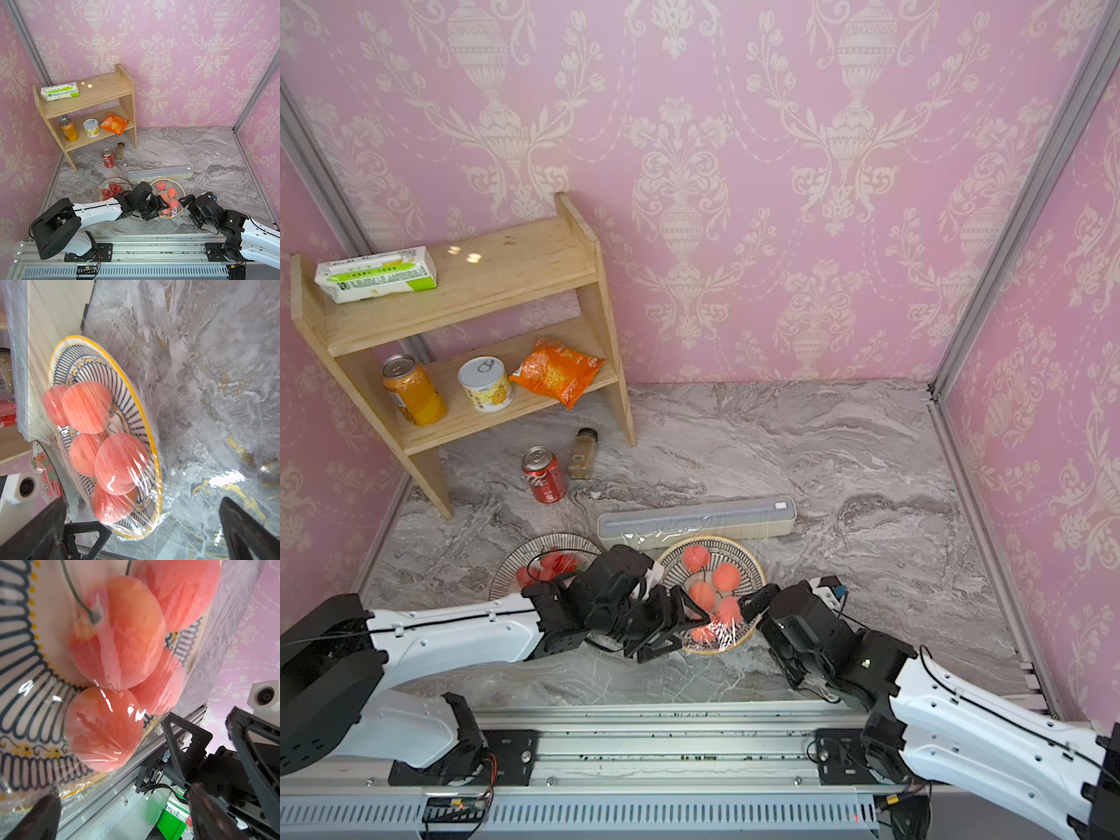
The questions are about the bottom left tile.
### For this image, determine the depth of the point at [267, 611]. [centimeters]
Around 52.5 centimeters

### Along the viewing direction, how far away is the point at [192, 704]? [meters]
Around 0.450 meters

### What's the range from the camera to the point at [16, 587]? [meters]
Around 0.064 meters

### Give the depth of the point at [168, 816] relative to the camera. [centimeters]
Around 86.9 centimeters

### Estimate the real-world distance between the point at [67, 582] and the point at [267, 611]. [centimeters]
Around 62.3 centimeters

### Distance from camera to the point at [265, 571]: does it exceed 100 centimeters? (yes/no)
No

